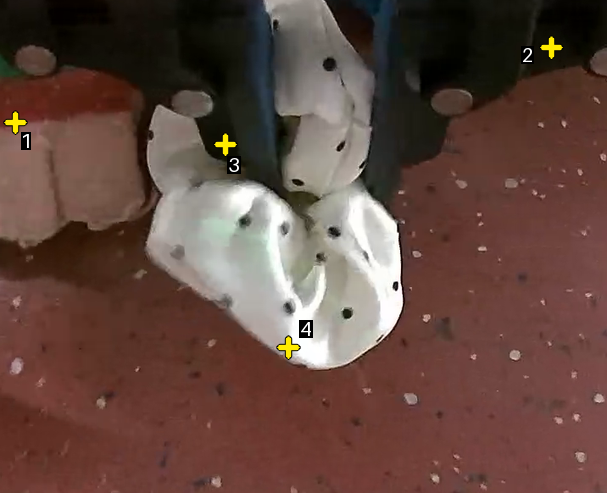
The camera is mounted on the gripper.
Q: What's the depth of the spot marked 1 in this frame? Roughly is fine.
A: Around 4 inches
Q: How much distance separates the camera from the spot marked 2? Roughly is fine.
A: Around 3 inches
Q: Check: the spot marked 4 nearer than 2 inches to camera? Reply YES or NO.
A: NO
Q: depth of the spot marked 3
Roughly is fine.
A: Around 4 inches
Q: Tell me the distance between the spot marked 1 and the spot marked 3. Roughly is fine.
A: Around 2 inches
